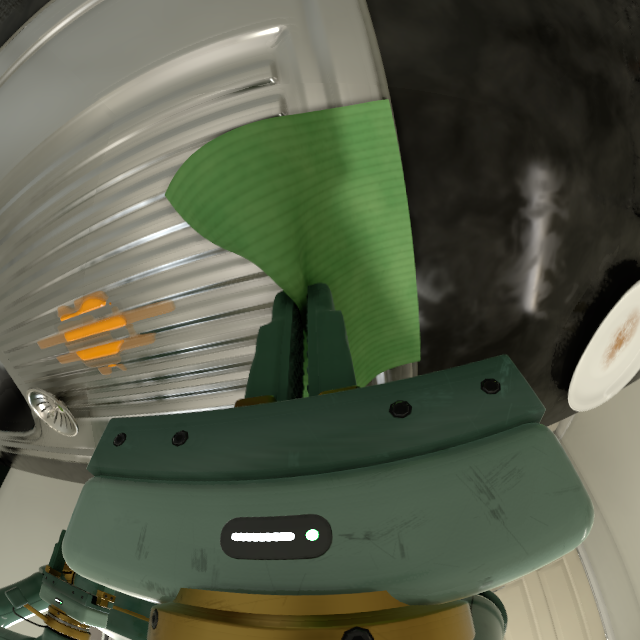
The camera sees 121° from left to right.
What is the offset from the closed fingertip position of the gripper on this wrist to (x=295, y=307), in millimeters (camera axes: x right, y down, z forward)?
(-4, 3, -16)

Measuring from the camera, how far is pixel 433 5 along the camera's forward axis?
0.096 meters

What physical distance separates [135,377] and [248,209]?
0.212m

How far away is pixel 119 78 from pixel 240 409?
20.3 centimetres

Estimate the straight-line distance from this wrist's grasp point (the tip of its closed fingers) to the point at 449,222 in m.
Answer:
0.106

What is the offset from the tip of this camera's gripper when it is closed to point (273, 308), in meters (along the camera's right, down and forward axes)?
(-0.013, 0.003, -0.018)

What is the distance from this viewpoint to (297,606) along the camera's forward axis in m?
0.027

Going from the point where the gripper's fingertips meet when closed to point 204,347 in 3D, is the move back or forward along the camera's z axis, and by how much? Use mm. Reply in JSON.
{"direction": "forward", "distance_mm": 71}

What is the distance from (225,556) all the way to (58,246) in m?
0.248

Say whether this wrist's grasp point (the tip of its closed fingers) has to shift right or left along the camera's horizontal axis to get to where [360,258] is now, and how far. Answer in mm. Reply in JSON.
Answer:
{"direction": "right", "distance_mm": 31}

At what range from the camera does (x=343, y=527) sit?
3.9 centimetres

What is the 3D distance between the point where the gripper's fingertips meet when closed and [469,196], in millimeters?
123

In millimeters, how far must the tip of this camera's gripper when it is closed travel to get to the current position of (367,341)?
71

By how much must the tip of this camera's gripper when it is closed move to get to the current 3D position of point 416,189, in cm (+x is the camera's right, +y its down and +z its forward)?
(6.5, -6.9, 0.9)

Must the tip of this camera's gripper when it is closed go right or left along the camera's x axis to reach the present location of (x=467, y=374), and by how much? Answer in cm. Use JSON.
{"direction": "right", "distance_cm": 4.0}

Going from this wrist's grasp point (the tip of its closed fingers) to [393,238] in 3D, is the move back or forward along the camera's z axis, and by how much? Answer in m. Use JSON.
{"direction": "forward", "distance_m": 0.021}

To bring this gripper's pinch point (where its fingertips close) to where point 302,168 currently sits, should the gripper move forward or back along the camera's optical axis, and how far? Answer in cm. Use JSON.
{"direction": "back", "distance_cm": 2.9}

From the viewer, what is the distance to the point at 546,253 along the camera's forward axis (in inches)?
7.22

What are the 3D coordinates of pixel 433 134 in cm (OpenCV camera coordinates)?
(6.6, -10.7, 14.3)

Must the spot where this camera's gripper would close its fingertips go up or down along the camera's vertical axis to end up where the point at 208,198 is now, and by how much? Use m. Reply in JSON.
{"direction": "up", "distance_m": 0.041}
